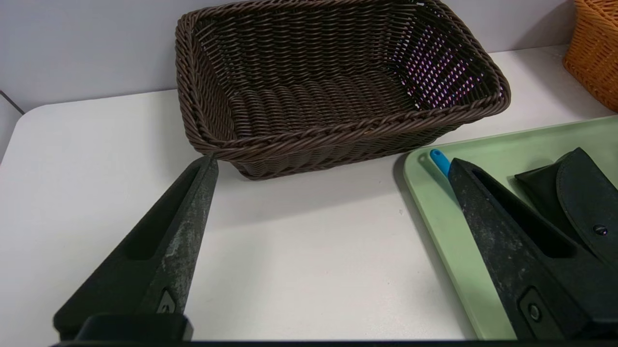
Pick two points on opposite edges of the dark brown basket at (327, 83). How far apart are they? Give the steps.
True size ≈ 29.7 cm
Edge pixels: (180, 102), (484, 51)
Size in pixels = √((484 − 180)² + (102 − 51)²) = 308 px
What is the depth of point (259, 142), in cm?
24.4
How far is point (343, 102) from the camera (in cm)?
39.4
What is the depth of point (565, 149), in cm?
37.4
